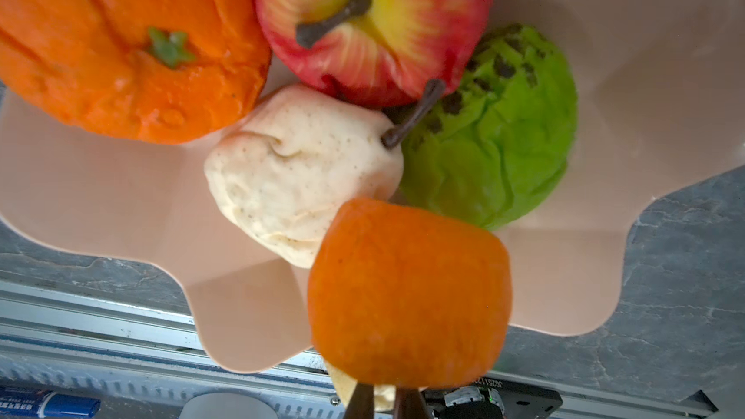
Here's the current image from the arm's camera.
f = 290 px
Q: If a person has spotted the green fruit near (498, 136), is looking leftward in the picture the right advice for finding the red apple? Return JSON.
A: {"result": "yes"}
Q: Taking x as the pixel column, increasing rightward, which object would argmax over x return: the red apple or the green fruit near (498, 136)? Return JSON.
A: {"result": "the green fruit"}
